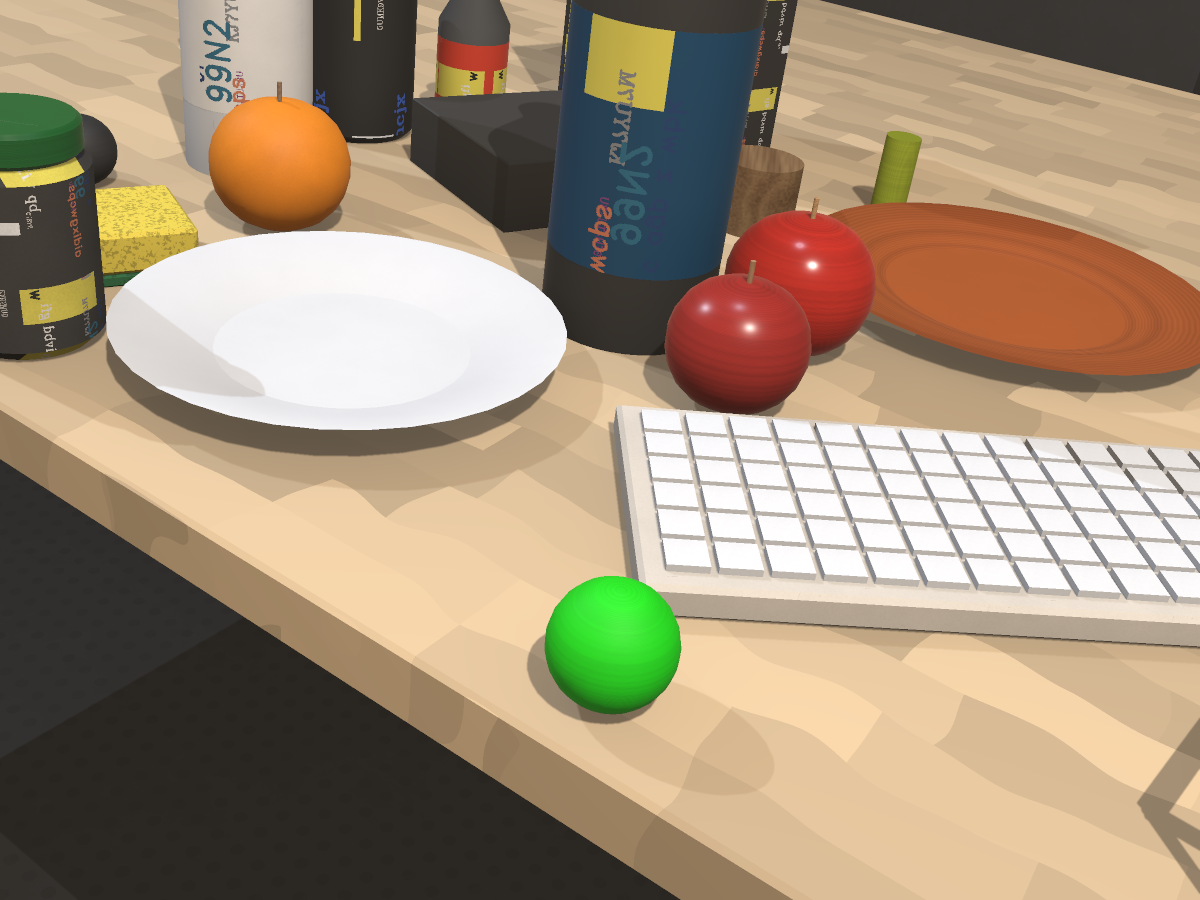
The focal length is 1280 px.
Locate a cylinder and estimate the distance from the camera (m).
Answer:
(763, 186), 0.762 m

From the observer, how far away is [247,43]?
2.373 feet

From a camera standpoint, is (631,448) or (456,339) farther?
(456,339)

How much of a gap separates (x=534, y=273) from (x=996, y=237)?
308mm

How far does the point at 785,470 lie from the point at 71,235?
12.28 inches

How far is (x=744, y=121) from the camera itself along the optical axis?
59.7 cm

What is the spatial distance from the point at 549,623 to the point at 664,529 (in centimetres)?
8.4

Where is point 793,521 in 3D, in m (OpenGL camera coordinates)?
(0.073, -0.027, -0.482)

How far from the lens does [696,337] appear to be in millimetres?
552

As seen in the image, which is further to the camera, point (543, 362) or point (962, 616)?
point (543, 362)

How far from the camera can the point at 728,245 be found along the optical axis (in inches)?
30.17

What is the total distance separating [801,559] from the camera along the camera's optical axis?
0.461 meters

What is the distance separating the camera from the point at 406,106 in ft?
2.801

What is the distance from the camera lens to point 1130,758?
415 mm

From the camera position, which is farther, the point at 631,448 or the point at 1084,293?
the point at 1084,293

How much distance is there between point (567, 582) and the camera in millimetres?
461

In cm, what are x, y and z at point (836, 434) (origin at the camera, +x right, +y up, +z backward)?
(10.1, 0.7, -54.4)

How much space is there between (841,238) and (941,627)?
22.4 centimetres
